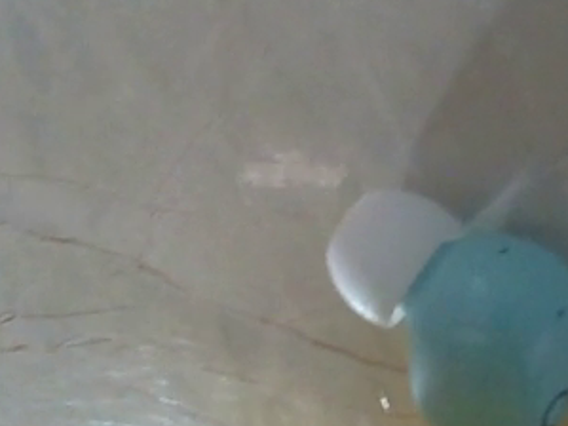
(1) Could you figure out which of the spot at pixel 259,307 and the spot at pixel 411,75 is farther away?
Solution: The spot at pixel 259,307
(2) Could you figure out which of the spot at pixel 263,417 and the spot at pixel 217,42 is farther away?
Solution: The spot at pixel 263,417
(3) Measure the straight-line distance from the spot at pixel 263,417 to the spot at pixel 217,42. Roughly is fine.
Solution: About 2 inches
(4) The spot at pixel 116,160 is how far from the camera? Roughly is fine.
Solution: About 3 inches
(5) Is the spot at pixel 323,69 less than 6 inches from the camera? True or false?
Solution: True
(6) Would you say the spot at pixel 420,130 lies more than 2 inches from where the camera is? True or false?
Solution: True
